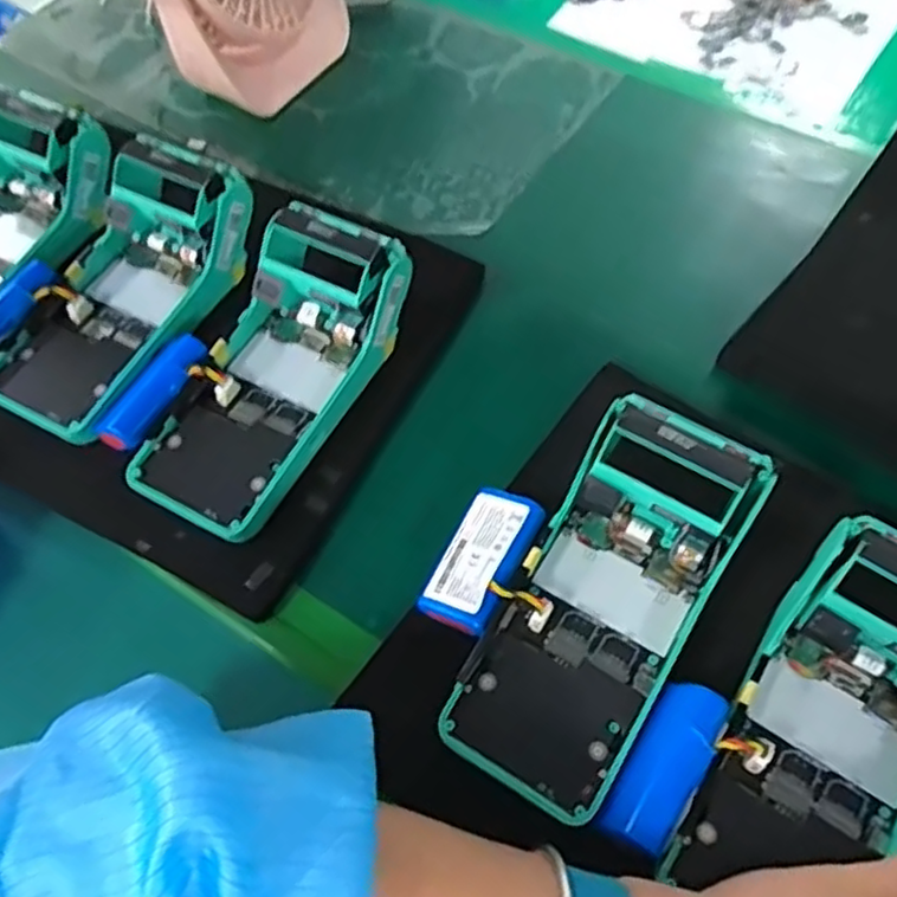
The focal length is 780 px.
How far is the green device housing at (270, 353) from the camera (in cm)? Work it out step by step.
Edge pixels: (367, 227), (194, 526)
Actual size ≈ 17.5 cm
Apparent size = √((367 - 194)² + (526 - 227)²) = 345 px
Depth = focal length · actual size / apparent size = 780 · 17.5 / 345 = 39.6 cm
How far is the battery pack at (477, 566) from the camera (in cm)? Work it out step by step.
Edge pixels: (518, 495), (446, 624)
Actual size ≈ 6.8 cm
Apparent size = √((518 - 446)² + (624 - 495)²) = 148 px
Depth = focal length · actual size / apparent size = 780 · 6.8 / 148 = 35.8 cm
